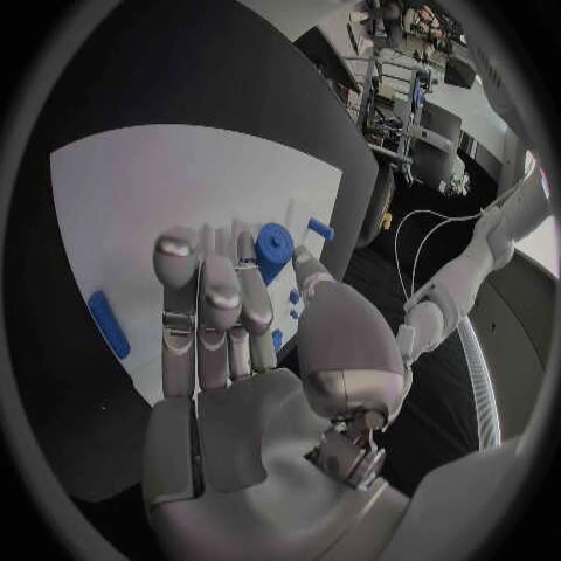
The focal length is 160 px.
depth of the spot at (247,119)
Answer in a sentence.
The estimated depth of the spot at (247,119) from the camera is 11.0 centimeters.

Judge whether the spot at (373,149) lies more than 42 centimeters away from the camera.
yes

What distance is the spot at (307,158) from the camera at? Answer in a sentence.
The spot at (307,158) is at a depth of 18.1 centimeters.

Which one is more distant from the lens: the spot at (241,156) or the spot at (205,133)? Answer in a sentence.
Looking at the spot at (241,156) and the spot at (205,133), the one further back is the spot at (241,156).

